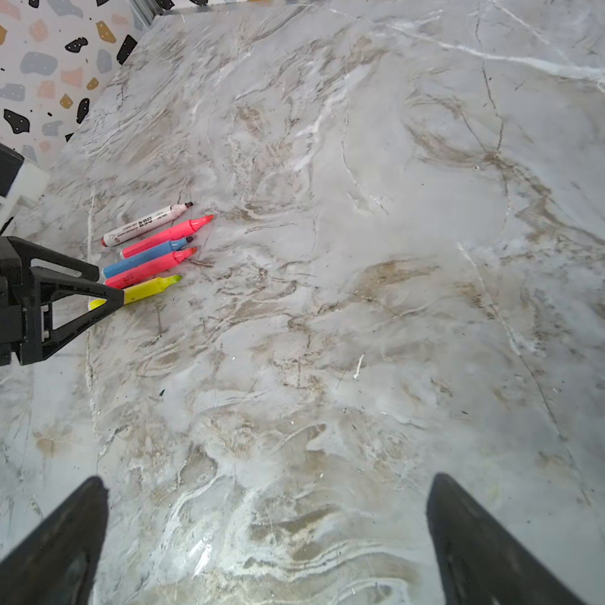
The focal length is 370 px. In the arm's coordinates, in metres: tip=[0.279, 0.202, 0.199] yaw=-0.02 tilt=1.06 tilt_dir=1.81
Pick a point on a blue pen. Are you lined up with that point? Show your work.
Blue pen: pixel (160, 250)
Where the gripper would land if lowered straight down: (383, 507)
Gap right in the picture ≈ -0.198 m
Gap up in the picture ≈ 0.233 m
Picture right, in the arm's axes = (cos(yaw), sin(yaw)) = (cos(-0.02), sin(-0.02)) = (1.000, -0.020)
Picture up, in the arm's axes = (-sin(yaw), cos(yaw)) = (0.020, 1.000)
Move = gap right × picture right + gap up × picture up = -0.198 × (1.000, -0.020) + 0.233 × (0.020, 1.000) = (-0.193, 0.237) m
Goal = tip + move = (0.279, 0.202) + (-0.193, 0.237) = (0.086, 0.439) m
Length of the move = √((-0.193)² + 0.237²) = 0.306 m
Lined up (within 0.02 m)? 0.306 ≥ 0.02, so no
